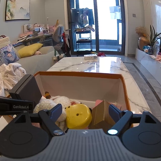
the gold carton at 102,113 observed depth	16 cm
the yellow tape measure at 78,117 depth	16 cm
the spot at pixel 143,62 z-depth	167 cm
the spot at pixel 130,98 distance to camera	32 cm
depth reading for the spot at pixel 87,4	213 cm
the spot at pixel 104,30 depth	243 cm
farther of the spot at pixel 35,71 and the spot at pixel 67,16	the spot at pixel 67,16
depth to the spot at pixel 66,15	223 cm
